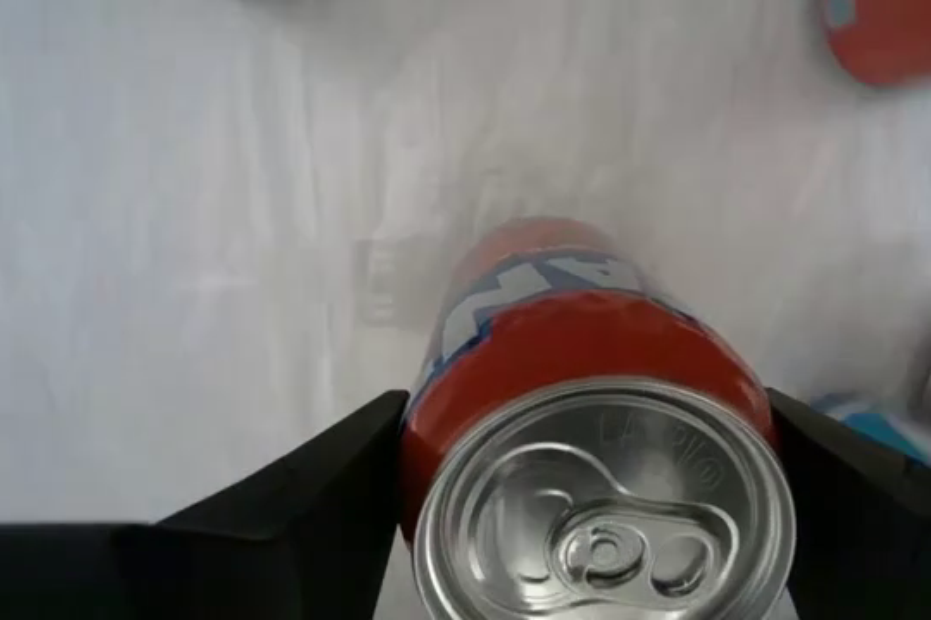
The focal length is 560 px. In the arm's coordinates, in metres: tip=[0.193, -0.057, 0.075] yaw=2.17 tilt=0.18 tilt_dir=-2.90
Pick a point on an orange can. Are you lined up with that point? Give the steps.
Orange can: pixel (593, 429)
Going straight down, the gripper lands at: (563, 412)
Offset right in the image ≈ 0.000 m
Offset up in the image ≈ 0.010 m, after correcting for the viewing angle (in raw pixels, the point is below the landing spot)
Image right, in the arm's axes = (cos(yaw), sin(yaw)) = (cos(2.17), sin(2.17)) = (-0.564, 0.826)
Image up, in the arm's axes = (-sin(yaw), cos(yaw)) = (-0.826, -0.564)
Move = offset right × image right + offset up × image up = 0.000 × (-0.564, 0.826) + 0.010 × (-0.826, -0.564) = (-0.008, -0.006) m
Goal = tip + move = (0.193, -0.057) + (-0.008, -0.006) = (0.185, -0.063) m
Distance to move = √((-0.008)² + (-0.006)²) = 0.010 m
Lined up (within 0.02 m)? 0.010 < 0.02, so yes
